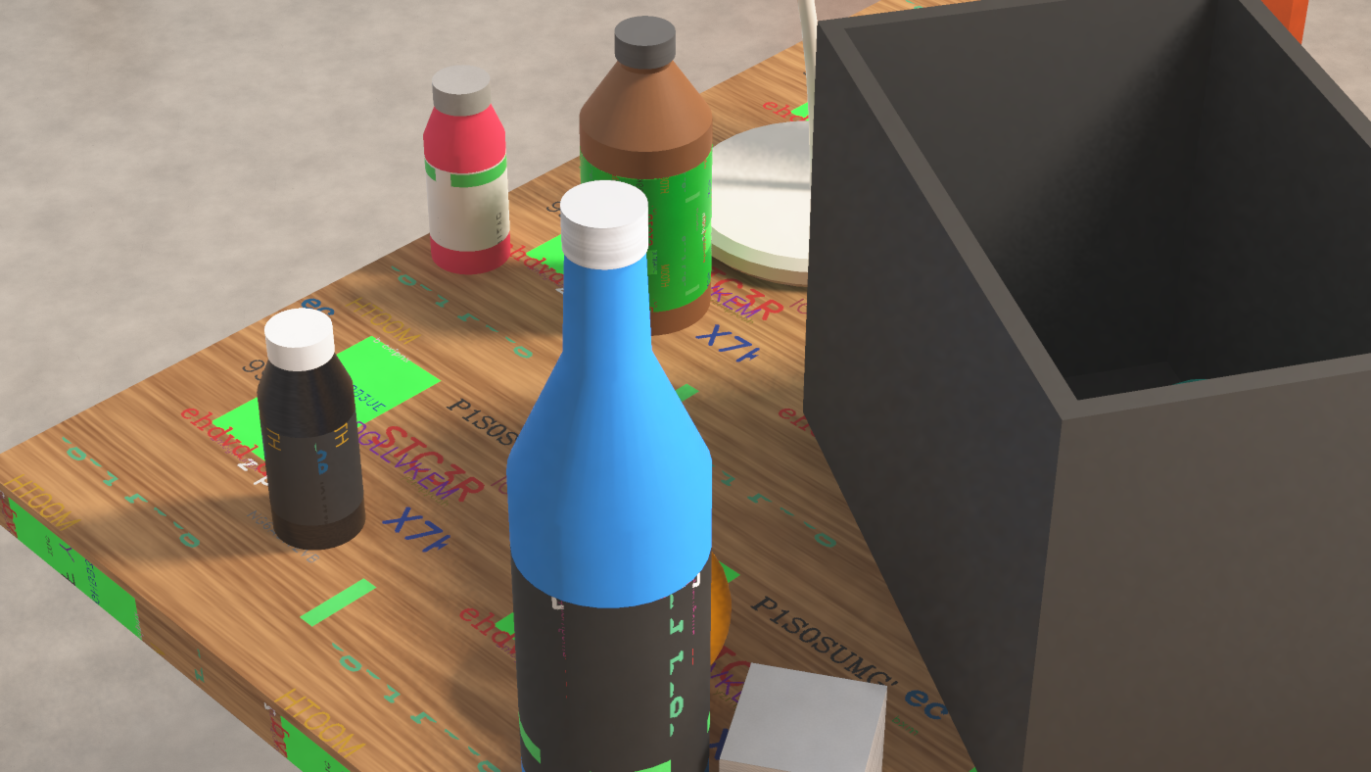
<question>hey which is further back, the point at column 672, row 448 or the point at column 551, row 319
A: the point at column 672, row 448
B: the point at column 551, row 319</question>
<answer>B</answer>
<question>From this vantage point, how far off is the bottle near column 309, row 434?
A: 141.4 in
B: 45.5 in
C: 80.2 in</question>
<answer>B</answer>
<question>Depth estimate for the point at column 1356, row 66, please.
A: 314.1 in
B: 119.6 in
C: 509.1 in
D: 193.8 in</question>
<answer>B</answer>
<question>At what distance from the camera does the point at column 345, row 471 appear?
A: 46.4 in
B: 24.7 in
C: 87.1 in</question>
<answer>A</answer>
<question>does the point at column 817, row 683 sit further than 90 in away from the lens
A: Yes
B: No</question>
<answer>B</answer>
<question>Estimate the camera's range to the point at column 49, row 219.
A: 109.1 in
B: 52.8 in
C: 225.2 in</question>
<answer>A</answer>
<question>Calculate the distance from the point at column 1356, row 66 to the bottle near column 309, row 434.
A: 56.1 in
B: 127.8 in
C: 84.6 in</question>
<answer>C</answer>
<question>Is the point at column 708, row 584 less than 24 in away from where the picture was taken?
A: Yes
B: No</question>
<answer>B</answer>
